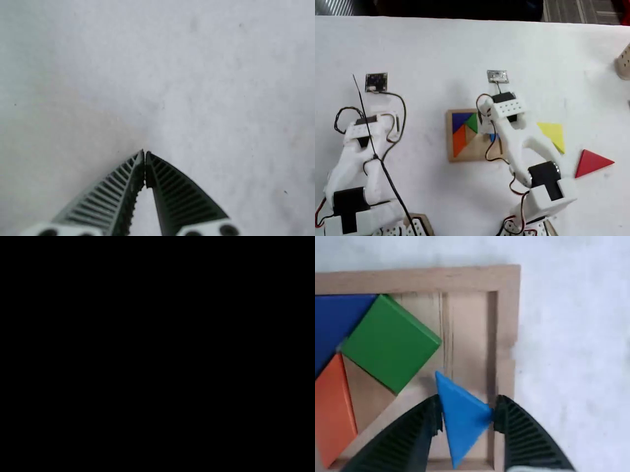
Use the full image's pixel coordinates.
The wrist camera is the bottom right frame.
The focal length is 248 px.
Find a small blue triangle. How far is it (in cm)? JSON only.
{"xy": [462, 418], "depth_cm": 12.0}
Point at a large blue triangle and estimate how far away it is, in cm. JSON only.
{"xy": [315, 324], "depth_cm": 12.0}
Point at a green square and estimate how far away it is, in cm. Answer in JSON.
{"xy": [390, 343], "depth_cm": 11.9}
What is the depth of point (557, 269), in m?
0.115
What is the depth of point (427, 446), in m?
0.111
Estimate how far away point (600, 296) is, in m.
0.118
